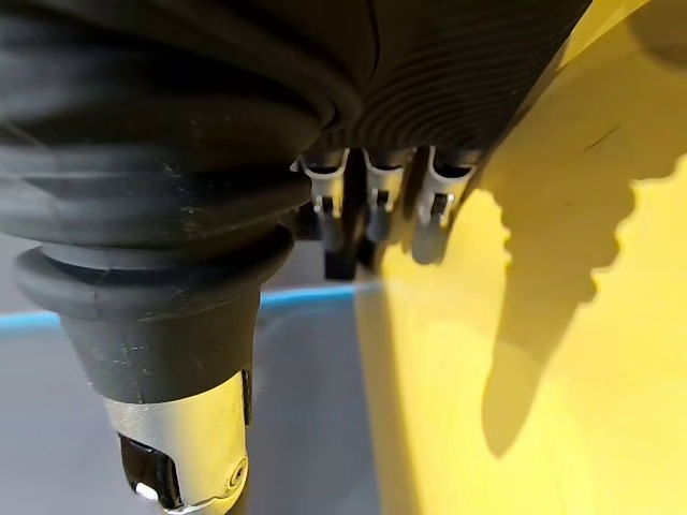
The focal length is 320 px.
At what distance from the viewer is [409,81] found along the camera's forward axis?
0.067 m

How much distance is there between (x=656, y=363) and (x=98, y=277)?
0.111m

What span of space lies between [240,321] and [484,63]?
0.232ft

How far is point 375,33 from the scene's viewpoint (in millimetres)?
55

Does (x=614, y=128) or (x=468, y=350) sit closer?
(x=614, y=128)

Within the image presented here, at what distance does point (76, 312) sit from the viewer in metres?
0.054

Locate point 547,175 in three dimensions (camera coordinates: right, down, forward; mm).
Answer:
(64, -29, 97)

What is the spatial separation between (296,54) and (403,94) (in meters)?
0.032

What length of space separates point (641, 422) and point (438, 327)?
84 mm

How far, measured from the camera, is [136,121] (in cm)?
4.0

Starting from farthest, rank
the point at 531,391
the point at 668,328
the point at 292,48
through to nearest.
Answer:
the point at 531,391 > the point at 668,328 > the point at 292,48

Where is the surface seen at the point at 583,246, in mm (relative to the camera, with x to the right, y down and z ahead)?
(66, -7, 86)

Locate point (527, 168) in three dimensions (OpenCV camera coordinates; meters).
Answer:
(0.062, -0.033, 0.105)

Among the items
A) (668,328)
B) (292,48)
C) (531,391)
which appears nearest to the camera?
(292,48)

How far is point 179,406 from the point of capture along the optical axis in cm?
6.5

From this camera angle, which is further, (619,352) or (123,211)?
(619,352)

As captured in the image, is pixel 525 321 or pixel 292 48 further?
pixel 525 321

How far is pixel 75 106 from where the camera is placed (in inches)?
1.51

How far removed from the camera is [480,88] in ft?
0.234

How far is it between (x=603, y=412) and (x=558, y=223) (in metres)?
0.050

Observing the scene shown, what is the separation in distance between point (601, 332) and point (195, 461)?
10.1 cm

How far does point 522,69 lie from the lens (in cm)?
6.6

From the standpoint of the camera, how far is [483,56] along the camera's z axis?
6.2 cm
